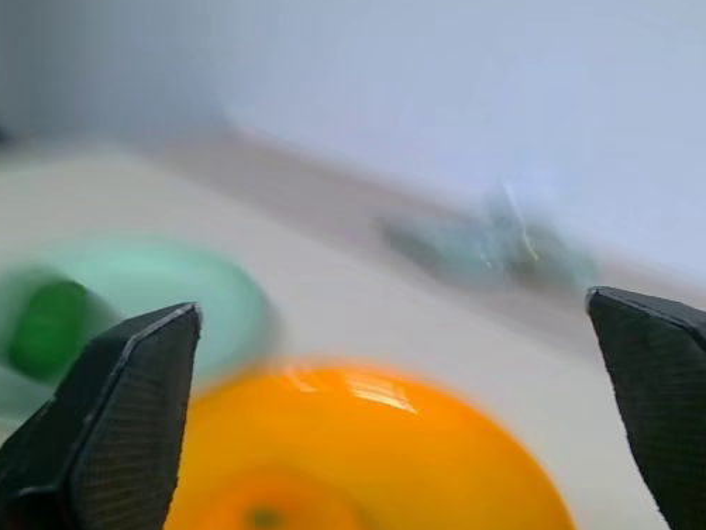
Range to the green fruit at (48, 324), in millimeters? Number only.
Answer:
308
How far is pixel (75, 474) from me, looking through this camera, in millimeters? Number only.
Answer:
55
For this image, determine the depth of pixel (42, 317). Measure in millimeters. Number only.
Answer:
310
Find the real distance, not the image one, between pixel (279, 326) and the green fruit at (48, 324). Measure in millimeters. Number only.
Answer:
147
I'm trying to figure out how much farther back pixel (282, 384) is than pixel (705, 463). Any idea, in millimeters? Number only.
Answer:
242
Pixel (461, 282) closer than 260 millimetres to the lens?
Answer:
No
